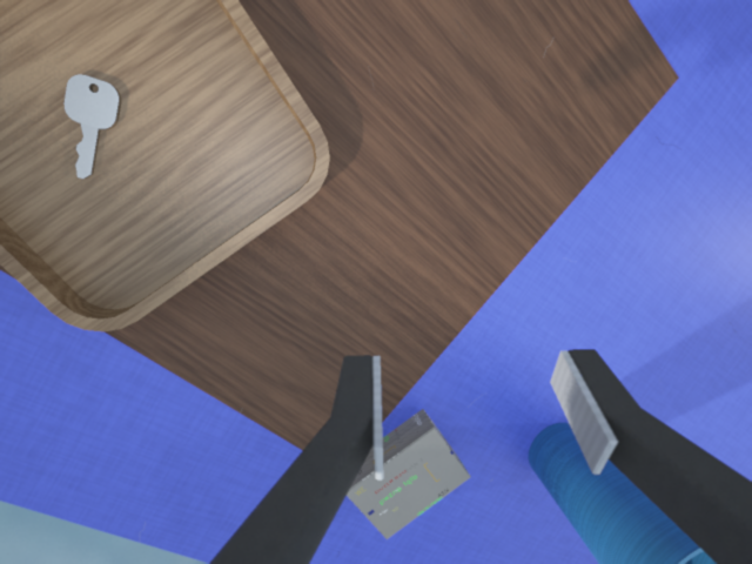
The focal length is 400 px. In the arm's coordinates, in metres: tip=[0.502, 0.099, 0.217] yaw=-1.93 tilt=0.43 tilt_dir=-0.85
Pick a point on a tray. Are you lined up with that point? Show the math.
Tray: pixel (159, 158)
Where the gripper would land: (368, 267)
Offset right in the picture ≈ -0.103 m
Offset up in the picture ≈ 0.064 m
Picture right, in the arm's axes = (cos(yaw), sin(yaw)) = (cos(-1.93), sin(-1.93)) = (-0.352, -0.936)
Picture up, in the arm's axes = (-sin(yaw), cos(yaw)) = (0.936, -0.352)
Move = offset right · picture right + offset up · picture up = -0.103 · (-0.352, -0.936) + 0.064 · (0.936, -0.352) = (0.096, 0.074) m
New position = tip + move = (0.502, 0.099) + (0.096, 0.074) = (0.598, 0.173) m
Distance to move = √(0.096² + 0.074²) = 0.121 m
Lined up (within 0.02 m)? 0.121 ≥ 0.02, so no
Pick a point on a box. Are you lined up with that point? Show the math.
Box: pixel (407, 475)
Where the gripper would land: (368, 267)
Offset right in the picture ≈ 0.016 m
Offset up in the picture ≈ -0.128 m
Picture right, in the arm's axes = (cos(yaw), sin(yaw)) = (cos(-1.93), sin(-1.93)) = (-0.352, -0.936)
Picture up, in the arm's axes = (-sin(yaw), cos(yaw)) = (0.936, -0.352)
Move = offset right · picture right + offset up · picture up = 0.016 · (-0.352, -0.936) + (-0.128) · (0.936, -0.352) = (-0.125, 0.030) m
New position = tip + move = (0.502, 0.099) + (-0.125, 0.030) = (0.377, 0.129) m
Distance to move = √((-0.125)² + 0.030²) = 0.129 m
Lined up (within 0.02 m)? 0.129 ≥ 0.02, so no
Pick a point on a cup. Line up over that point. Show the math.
Cup: pixel (608, 505)
Where the gripper would land: (368, 267)
Offset right in the picture ≈ 0.117 m
Offset up in the picture ≈ -0.130 m
Picture right, in the arm's axes = (cos(yaw), sin(yaw)) = (cos(-1.93), sin(-1.93)) = (-0.352, -0.936)
Picture up, in the arm's axes = (-sin(yaw), cos(yaw)) = (0.936, -0.352)
Move = offset right · picture right + offset up · picture up = 0.117 · (-0.352, -0.936) + (-0.130) · (0.936, -0.352) = (-0.163, -0.064) m
New position = tip + move = (0.502, 0.099) + (-0.163, -0.064) = (0.339, 0.035) m
Distance to move = √((-0.163)² + (-0.064)²) = 0.175 m
Lined up before moving (within 0.02 m)? 0.175 ≥ 0.02, so no
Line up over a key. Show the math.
Key: pixel (91, 115)
Where the gripper would land: (368, 267)
Offset right in the picture ≈ -0.128 m
Offset up in the picture ≈ 0.082 m
Picture right, in the arm's axes = (cos(yaw), sin(yaw)) = (cos(-1.93), sin(-1.93)) = (-0.352, -0.936)
Picture up, in the arm's axes = (-sin(yaw), cos(yaw)) = (0.936, -0.352)
Move = offset right · picture right + offset up · picture up = -0.128 · (-0.352, -0.936) + 0.082 · (0.936, -0.352) = (0.122, 0.091) m
New position = tip + move = (0.502, 0.099) + (0.122, 0.091) = (0.624, 0.190) m
Distance to move = √(0.122² + 0.091²) = 0.152 m
Lined up before moving (within 0.02 m)? 0.152 ≥ 0.02, so no
